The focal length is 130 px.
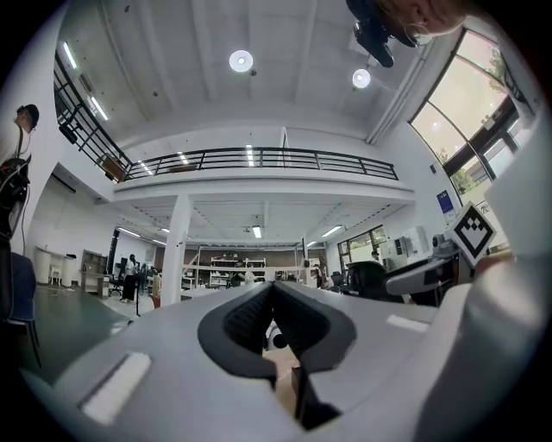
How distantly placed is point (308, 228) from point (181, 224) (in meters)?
4.005

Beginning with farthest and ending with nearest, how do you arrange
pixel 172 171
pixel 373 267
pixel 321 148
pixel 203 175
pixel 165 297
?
pixel 321 148, pixel 172 171, pixel 203 175, pixel 165 297, pixel 373 267

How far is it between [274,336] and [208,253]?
22.181 feet

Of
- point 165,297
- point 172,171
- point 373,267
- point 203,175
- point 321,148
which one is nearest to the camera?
point 373,267

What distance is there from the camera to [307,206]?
327.1 centimetres

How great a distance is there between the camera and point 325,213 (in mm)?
3663

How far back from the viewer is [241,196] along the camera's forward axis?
2.236m

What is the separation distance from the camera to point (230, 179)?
86.74 inches

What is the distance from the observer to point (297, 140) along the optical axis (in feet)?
10.778

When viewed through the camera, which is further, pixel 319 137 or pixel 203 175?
pixel 319 137

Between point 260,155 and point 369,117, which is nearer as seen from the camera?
point 260,155

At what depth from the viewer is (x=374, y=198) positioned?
239.7 cm

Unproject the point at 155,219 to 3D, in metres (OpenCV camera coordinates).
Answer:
(-4.054, 0.012, 3.595)

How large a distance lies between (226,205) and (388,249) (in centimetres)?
470.6

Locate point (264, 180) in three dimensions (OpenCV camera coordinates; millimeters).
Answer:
(-161, -679, 2239)

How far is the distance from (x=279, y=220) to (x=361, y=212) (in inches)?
108.94

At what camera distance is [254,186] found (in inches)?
85.81

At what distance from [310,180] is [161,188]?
2910mm

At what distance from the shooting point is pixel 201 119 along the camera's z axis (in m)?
3.195

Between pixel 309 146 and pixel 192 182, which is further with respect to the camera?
pixel 309 146

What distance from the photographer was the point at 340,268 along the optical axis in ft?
20.936

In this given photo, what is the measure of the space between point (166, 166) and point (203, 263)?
221.15 inches

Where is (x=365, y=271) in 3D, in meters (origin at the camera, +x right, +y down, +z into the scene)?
(0.486, 0.276, 0.580)
